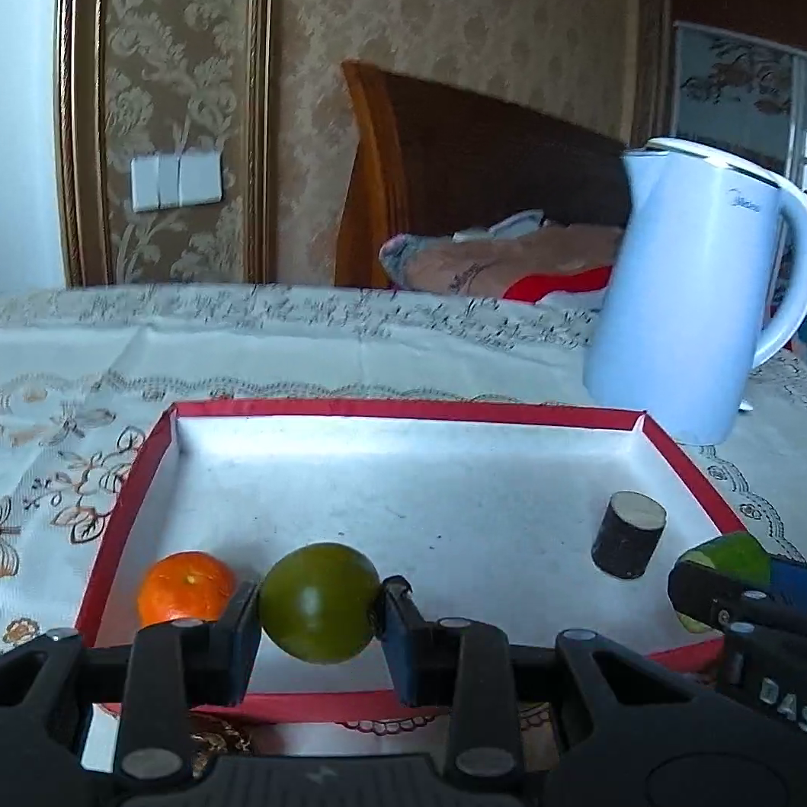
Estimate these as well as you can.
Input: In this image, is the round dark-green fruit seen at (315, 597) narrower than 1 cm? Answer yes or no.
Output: No
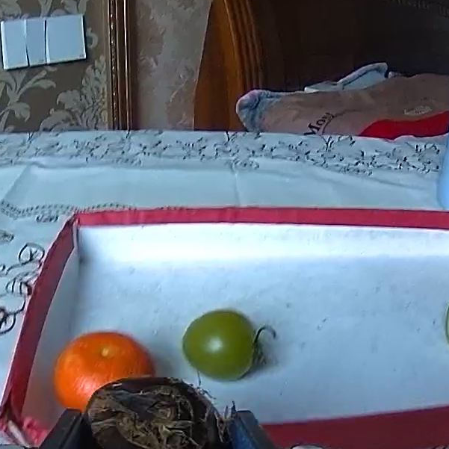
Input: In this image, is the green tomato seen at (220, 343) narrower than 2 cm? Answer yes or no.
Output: No
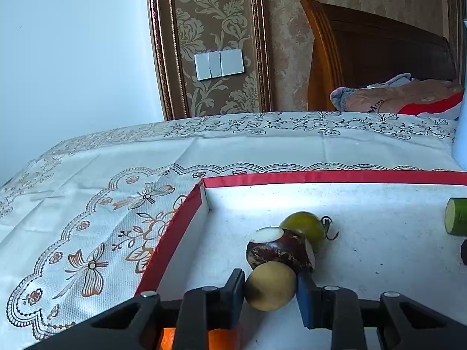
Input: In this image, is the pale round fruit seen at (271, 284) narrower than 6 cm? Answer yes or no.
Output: Yes
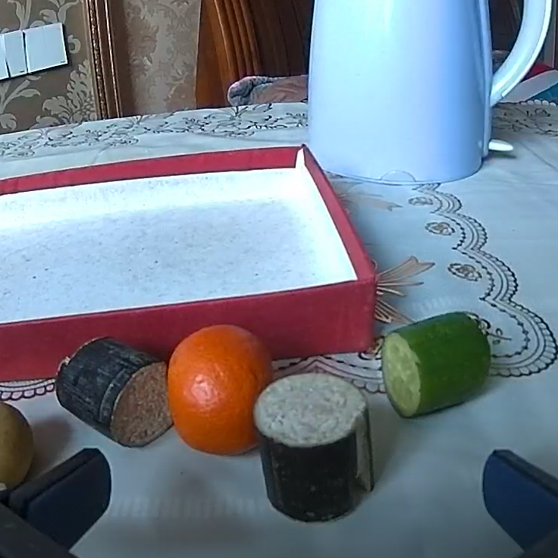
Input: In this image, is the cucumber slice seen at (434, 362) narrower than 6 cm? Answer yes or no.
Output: Yes
